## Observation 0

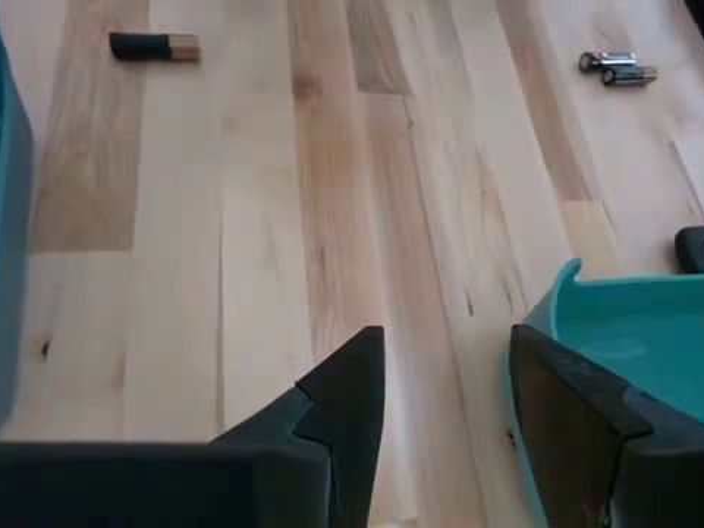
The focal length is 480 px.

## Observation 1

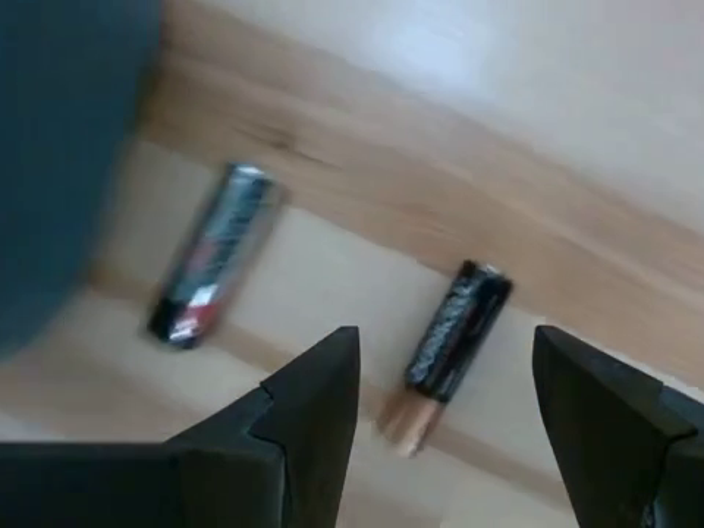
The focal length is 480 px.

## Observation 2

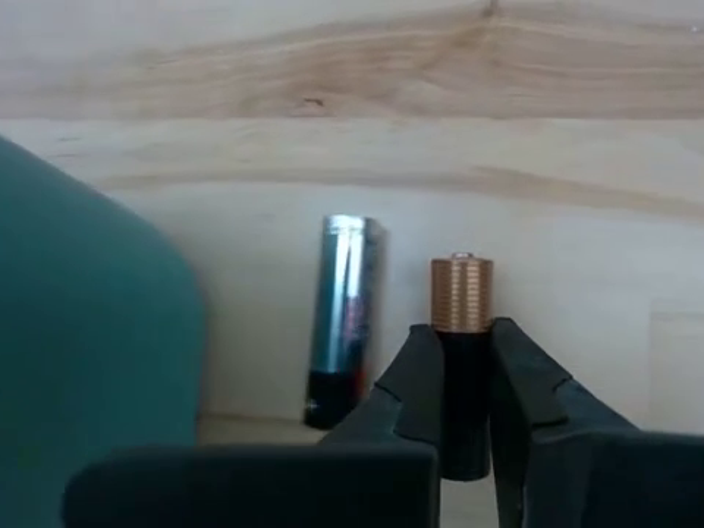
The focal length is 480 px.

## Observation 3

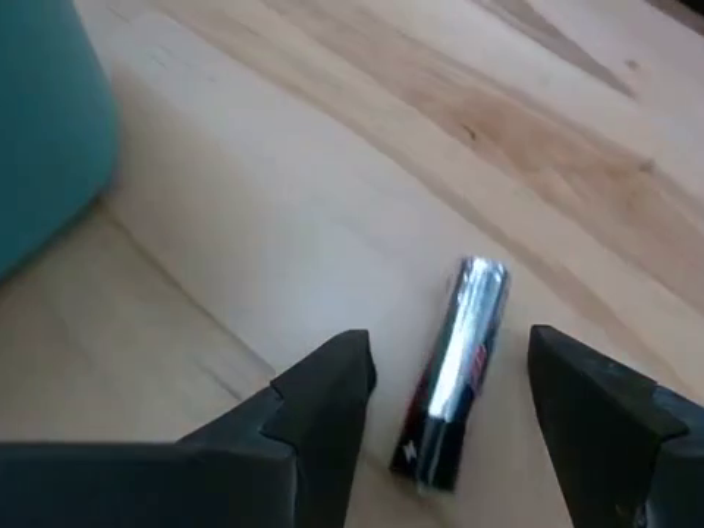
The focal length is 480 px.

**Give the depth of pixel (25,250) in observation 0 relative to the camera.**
24.2 cm.

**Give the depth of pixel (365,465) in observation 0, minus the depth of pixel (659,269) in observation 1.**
-2.7 cm.

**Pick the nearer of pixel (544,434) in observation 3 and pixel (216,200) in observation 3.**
Pixel (544,434) in observation 3.

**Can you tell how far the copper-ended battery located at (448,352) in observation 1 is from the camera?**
11.2 cm.

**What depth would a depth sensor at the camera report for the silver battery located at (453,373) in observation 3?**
10.0 cm.

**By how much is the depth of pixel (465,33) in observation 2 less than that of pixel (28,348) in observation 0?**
11.1 cm.

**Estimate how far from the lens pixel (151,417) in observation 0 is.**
22.5 cm.

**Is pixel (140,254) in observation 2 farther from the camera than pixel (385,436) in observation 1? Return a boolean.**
False

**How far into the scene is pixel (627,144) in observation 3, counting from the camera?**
12.4 cm.

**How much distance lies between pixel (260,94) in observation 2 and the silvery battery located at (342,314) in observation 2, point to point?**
6.3 cm.

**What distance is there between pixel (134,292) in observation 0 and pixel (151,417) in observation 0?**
6.2 cm.

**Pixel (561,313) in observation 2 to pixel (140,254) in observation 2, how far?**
9.3 cm.

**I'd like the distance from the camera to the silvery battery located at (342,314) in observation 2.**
11.4 cm.

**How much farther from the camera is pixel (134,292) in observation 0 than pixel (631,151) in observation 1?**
13.9 cm.

